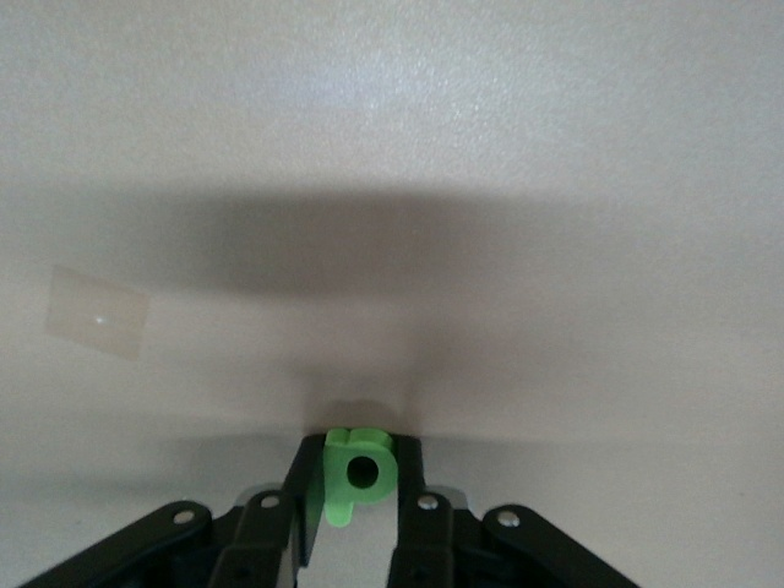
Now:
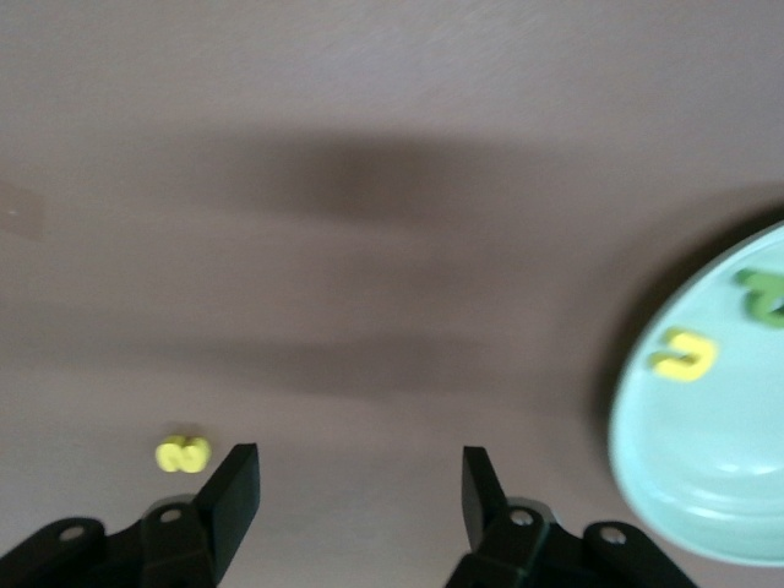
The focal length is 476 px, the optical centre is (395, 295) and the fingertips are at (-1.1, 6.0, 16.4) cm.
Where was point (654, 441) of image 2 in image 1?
out of view
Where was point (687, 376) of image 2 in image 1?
out of view
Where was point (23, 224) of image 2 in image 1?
[115, 336]
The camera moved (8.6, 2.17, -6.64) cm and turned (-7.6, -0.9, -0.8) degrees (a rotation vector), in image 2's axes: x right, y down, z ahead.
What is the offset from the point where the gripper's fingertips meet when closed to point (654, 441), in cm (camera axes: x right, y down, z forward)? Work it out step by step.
Match in image 1: out of view, so can't triangulate
Estimated depth ≈ 24.3 cm
Right of the camera ≈ 13.4 cm
Down from the camera ≈ 7.5 cm
Offset = (right, down, depth) - fingertips = (13.4, 7.5, 24.3) - (-1.1, 6.0, 16.4) = (14.5, 1.5, 7.9) cm
Between the fingers? no
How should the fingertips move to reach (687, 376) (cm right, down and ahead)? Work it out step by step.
Match in image 1: out of view, so can't triangulate
Estimated depth ≈ 22.4 cm
Right of the camera ≈ 13.9 cm
Down from the camera ≈ 3.9 cm
Offset = (right, down, depth) - fingertips = (13.9, 3.9, 22.4) - (-1.1, 6.0, 16.4) = (15.0, -2.1, 6.0) cm
Between the fingers? no
